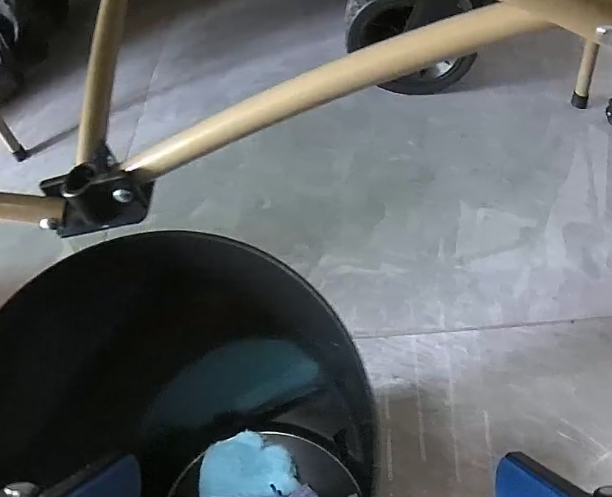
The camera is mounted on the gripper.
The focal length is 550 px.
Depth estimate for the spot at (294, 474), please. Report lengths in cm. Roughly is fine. The spot at (294, 474) sits about 43 centimetres away.
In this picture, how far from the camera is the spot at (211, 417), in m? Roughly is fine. About 0.44 metres.
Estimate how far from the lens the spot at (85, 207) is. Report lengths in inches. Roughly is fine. Somewhere near 9 inches.
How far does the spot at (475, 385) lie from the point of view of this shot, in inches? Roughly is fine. About 18 inches from the camera.
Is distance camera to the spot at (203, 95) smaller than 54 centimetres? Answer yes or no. no
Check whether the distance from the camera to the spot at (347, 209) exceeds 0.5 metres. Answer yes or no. yes
